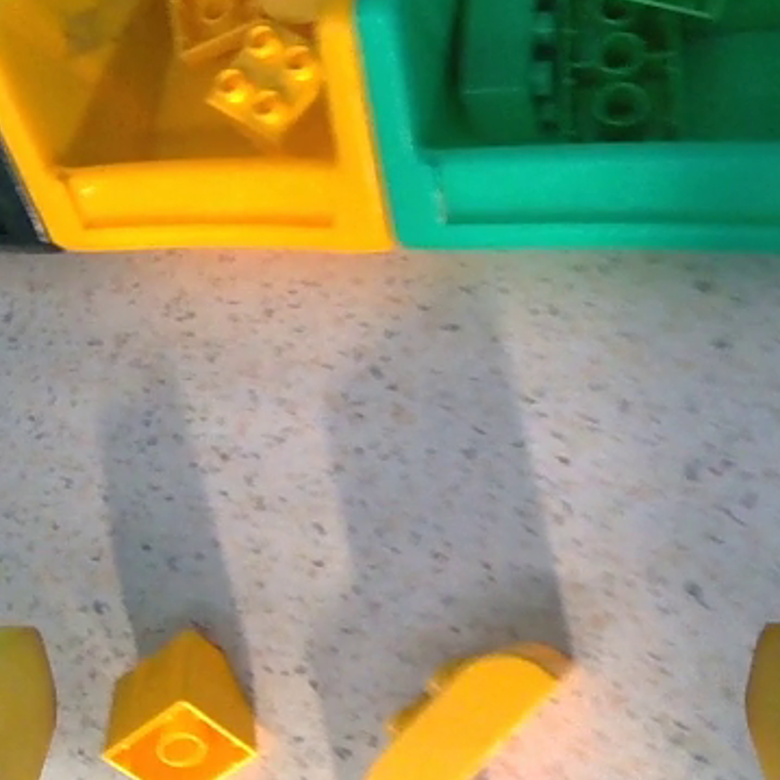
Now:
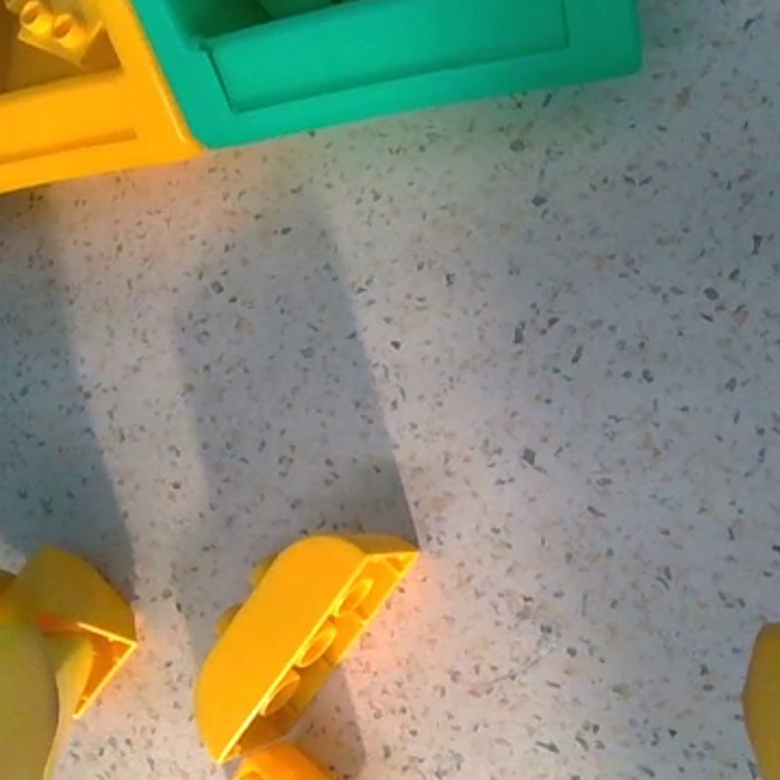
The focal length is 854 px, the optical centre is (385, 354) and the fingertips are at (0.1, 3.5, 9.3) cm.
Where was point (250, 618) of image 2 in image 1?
[430, 724]
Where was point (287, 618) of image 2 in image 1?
[470, 730]
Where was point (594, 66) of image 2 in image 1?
out of view
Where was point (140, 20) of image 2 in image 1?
[374, 126]
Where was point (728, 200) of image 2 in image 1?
out of view
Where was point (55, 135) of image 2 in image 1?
[242, 208]
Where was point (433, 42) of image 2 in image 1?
[666, 198]
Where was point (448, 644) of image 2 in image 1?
[598, 758]
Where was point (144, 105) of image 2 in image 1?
[351, 199]
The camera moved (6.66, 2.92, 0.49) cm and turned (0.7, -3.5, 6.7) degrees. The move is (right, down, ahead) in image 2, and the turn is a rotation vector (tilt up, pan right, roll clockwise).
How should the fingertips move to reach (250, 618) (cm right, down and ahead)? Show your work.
Same point in image 1: (430, 724)
Lens distortion: small
With the camera's turn undone = (430, 724) rotated by (-0.7, 3.5, -6.7) degrees = (527, 728)
Parallax in x = 527 - 250 = 277 px
Pixels from centre = 527 - 385 = 142 px
Depth = (focal length * move right - pixels from centre * move ahead) / parallax = (854 * 6.66 - 142 * 0.49) / 277 = (5687.64 - 69.58) / 277 = 5618.06 / 277 = 20.3 cm
Right of the camera = (x - centre x) * depth / focal length = (250 - 385) * 20.3 / 854 = -3.2 cm
Down from the camera = (y - centre y) * depth / focal length = (618 - 354) * 20.3 / 854 = 6.3 cm
From the fingertips = (right, down, depth) - fingertips = (-3.2, 6.3, 20.3) - (0.1, 3.5, 9.3) = (-3.3, 2.8, 11.0) cm
Is that point where the fingertips would close? no
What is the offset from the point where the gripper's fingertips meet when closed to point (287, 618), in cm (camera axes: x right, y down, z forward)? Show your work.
Same point in image 1: (470, 730)
Lens distortion: small
With the camera's turn undone = (470, 730) rotated by (-0.7, 3.5, -6.7) degrees = (568, 730)
Parallax in x = 568 - 287 = 281 px
Pixels from centre = 568 - 385 = 183 px
Depth = (focal length * move right - pixels from centre * move ahead) / parallax = (854 * 6.66 - 183 * 0.49) / 281 = (5687.64 - 89.67) / 281 = 5597.97 / 281 = 19.9 cm
Right of the camera = (x - centre x) * depth / focal length = (287 - 385) * 19.9 / 854 = -2.3 cm
Down from the camera = (y - centre y) * depth / focal length = (618 - 354) * 19.9 / 854 = 6.2 cm
From the fingertips = (right, down, depth) - fingertips = (-2.3, 6.2, 19.9) - (0.1, 3.5, 9.3) = (-2.4, 2.7, 10.6) cm
Is that point where the fingertips would close? no
